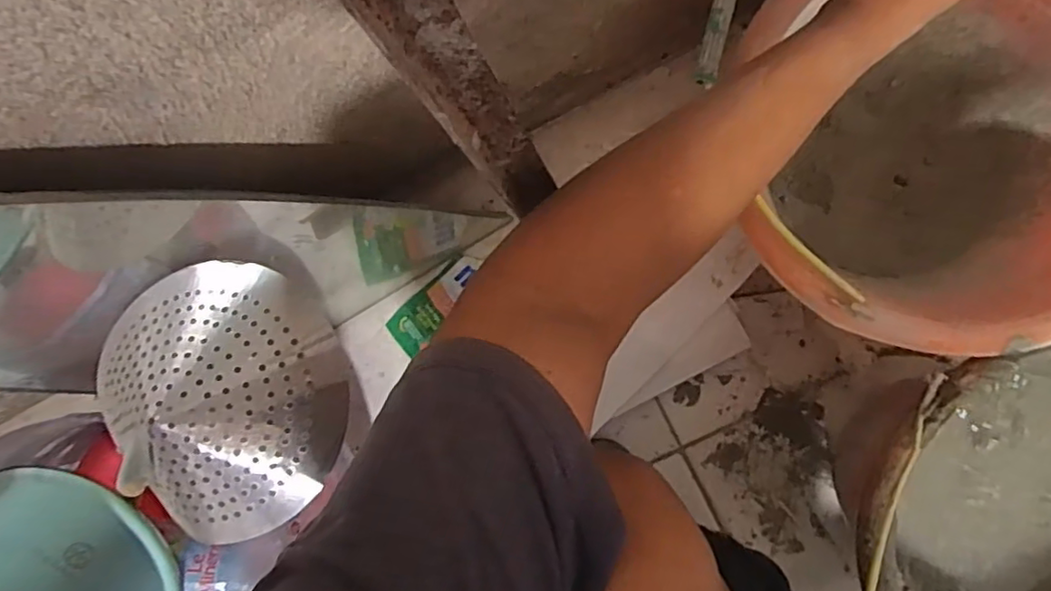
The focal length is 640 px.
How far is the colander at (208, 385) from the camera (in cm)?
39.6
